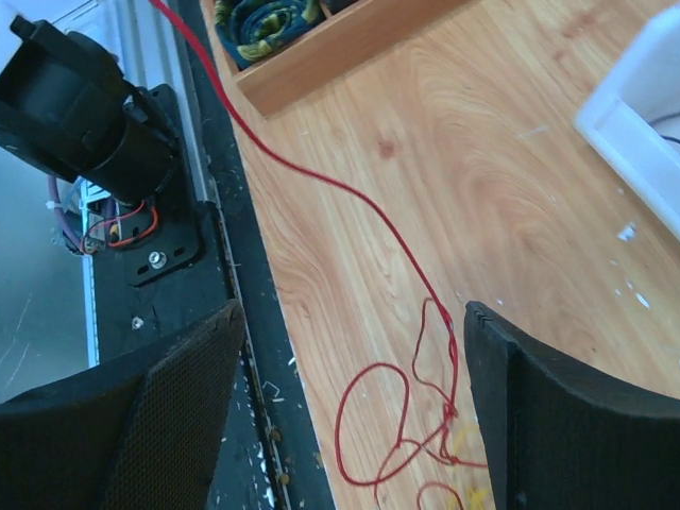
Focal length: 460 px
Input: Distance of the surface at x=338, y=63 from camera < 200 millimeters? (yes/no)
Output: No
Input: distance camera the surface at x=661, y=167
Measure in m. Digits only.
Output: 0.229
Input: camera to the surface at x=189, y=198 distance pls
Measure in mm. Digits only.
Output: 388
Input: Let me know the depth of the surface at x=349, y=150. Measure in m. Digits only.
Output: 0.357
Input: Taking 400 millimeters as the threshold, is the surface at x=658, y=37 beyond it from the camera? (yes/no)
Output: No
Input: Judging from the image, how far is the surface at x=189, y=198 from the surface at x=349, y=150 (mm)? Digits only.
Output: 140
